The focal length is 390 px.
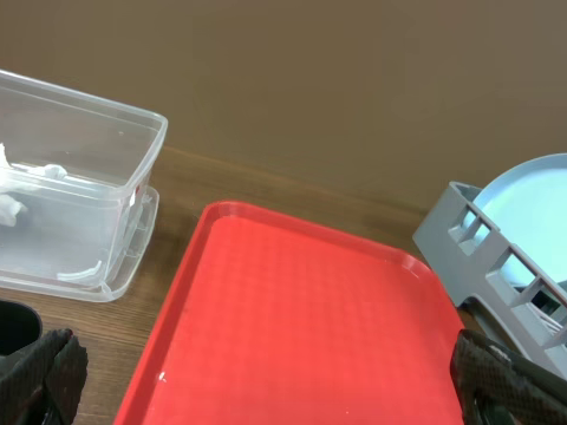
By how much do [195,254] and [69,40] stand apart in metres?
0.37

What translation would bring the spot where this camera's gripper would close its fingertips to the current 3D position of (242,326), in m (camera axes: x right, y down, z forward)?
(-0.031, 0.064, 0.233)

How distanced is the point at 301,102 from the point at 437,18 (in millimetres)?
217

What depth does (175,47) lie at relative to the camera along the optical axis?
1.735 ft

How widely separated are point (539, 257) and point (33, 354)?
50.5 cm

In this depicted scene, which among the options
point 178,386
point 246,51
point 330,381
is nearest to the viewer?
point 178,386

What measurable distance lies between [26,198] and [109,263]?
82 millimetres

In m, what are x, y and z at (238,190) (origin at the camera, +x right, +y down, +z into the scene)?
(-0.064, -0.031, 0.538)

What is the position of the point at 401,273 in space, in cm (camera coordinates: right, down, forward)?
(14.6, 7.6, 48.5)

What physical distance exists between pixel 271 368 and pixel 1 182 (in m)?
0.25

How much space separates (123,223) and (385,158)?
45.7 centimetres

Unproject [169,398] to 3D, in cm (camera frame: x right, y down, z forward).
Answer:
(-7.7, 12.5, 25.3)

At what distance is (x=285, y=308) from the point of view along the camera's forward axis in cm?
36.4

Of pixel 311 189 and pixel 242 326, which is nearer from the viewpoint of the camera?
pixel 242 326

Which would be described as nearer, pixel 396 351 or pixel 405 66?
pixel 396 351

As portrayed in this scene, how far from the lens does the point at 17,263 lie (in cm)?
29.9

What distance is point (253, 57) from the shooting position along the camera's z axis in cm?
54.3

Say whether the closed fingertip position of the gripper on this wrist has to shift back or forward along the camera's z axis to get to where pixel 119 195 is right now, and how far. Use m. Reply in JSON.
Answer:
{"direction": "forward", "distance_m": 0.164}

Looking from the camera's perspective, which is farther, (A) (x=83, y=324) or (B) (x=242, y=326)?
(B) (x=242, y=326)

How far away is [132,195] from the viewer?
28.6 centimetres

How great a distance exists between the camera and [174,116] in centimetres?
57.7

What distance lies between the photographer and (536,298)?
0.42m

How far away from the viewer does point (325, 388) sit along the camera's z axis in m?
0.30

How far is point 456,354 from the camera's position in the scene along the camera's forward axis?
95 mm

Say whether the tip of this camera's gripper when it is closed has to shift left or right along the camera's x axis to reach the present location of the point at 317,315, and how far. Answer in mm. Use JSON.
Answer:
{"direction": "right", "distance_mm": 36}

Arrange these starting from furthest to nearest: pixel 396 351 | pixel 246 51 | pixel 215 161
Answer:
pixel 215 161 → pixel 246 51 → pixel 396 351

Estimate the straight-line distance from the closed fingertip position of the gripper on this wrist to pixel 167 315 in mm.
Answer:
223
